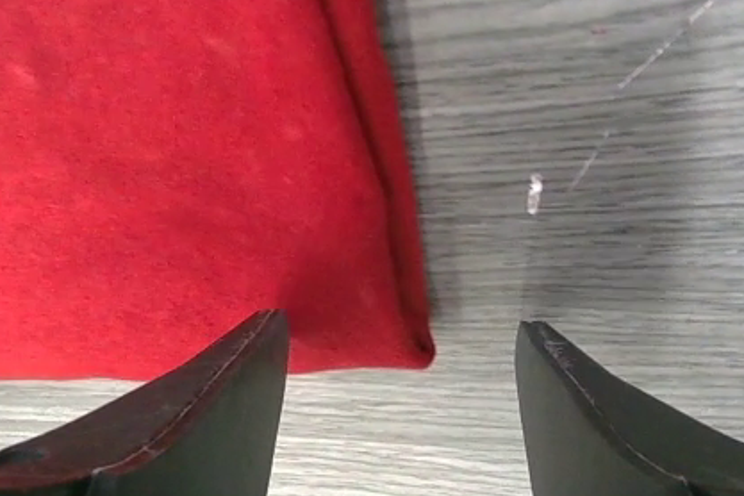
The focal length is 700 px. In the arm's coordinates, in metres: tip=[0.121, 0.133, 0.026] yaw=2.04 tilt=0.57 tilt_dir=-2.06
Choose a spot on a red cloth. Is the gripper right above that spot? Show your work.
Red cloth: pixel (120, 140)
Spot straight below the gripper: (412, 315)
Gap right in the picture ≈ -0.068 m
Gap up in the picture ≈ 0.036 m
Picture right, in the arm's axes = (cos(yaw), sin(yaw)) = (cos(2.04), sin(2.04)) = (-0.452, 0.892)
Picture up, in the arm's axes = (-sin(yaw), cos(yaw)) = (-0.892, -0.452)
Move = gap right · picture right + gap up · picture up = -0.068 · (-0.452, 0.892) + 0.036 · (-0.892, -0.452) = (-0.001, -0.077) m
Goal = tip + move = (0.121, 0.133) + (-0.001, -0.077) = (0.120, 0.056) m
Length of the move = √((-0.001)² + (-0.077)²) = 0.077 m
Lined up (within 0.02 m)? 0.077 ≥ 0.02, so no
